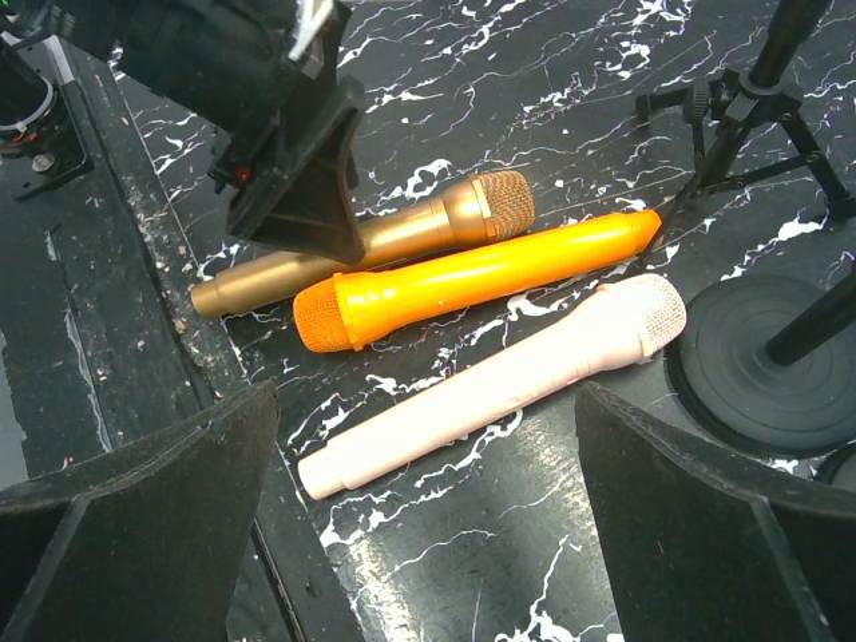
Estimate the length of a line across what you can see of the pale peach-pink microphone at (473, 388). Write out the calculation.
Physical size ≈ 23.1 cm
Edges: (298, 466), (680, 297)
Apparent size = sqrt((680 - 298)^2 + (466 - 297)^2) = 418 px
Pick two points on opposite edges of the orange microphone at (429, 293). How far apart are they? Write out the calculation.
Physical size ≈ 22.0 cm
Edges: (296, 323), (645, 246)
Apparent size = sqrt((645 - 296)^2 + (323 - 246)^2) = 357 px
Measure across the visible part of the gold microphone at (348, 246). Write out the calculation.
Physical size ≈ 23.1 cm
Edges: (192, 290), (529, 196)
Apparent size = sqrt((529 - 192)^2 + (290 - 196)^2) = 350 px
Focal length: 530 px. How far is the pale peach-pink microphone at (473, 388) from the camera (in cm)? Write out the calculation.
Distance from the camera = focal length * physical size / apparent size = 530 * 23.1 / 418 = 29.3 cm
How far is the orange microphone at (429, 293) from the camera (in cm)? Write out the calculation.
Distance from the camera = focal length * physical size / apparent size = 530 * 22.0 / 357 = 32.7 cm
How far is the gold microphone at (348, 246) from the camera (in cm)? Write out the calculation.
Distance from the camera = focal length * physical size / apparent size = 530 * 23.1 / 350 = 35.0 cm
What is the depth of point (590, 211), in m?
0.364
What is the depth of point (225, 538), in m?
0.112
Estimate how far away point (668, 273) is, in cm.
33.8
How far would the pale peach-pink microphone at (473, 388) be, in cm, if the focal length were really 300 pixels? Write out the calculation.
Distance from the camera = focal length * physical size / apparent size = 300 * 23.1 / 418 = 16.6 cm
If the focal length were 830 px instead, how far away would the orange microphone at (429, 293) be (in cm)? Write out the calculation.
Distance from the camera = focal length * physical size / apparent size = 830 * 22.0 / 357 = 51.1 cm
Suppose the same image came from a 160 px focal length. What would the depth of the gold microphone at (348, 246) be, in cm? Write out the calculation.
Distance from the camera = focal length * physical size / apparent size = 160 * 23.1 / 350 = 10.6 cm
